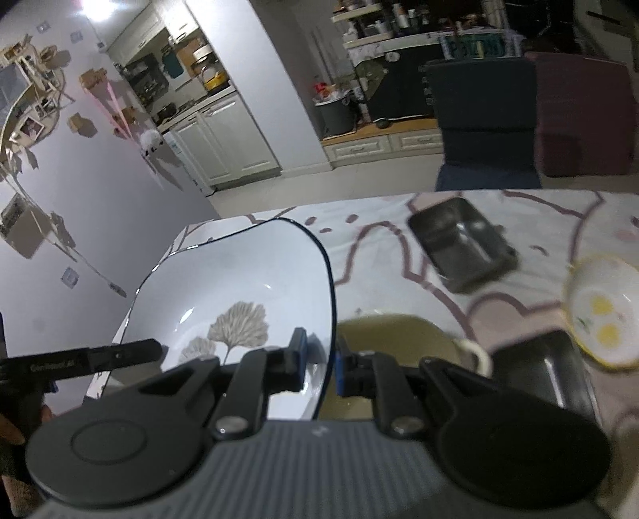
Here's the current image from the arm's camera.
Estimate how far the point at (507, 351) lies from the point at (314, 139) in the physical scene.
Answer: 7.0 feet
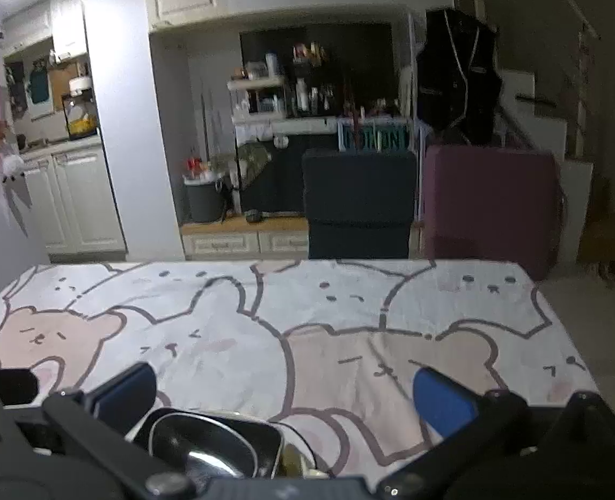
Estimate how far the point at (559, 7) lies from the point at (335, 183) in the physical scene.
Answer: 6.1 feet
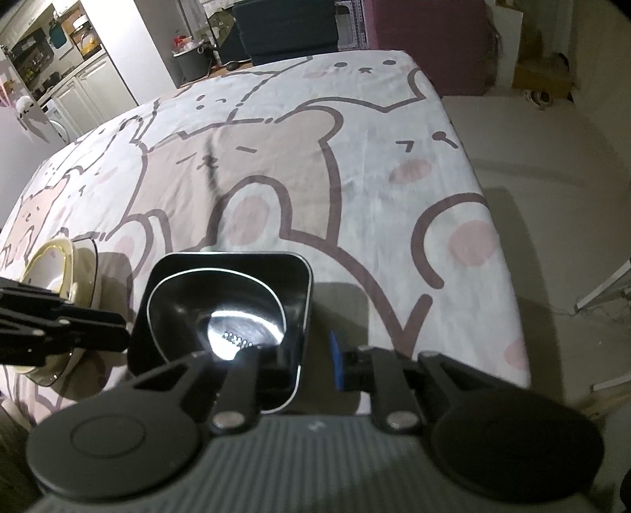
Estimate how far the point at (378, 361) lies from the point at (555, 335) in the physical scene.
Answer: 3.8 feet
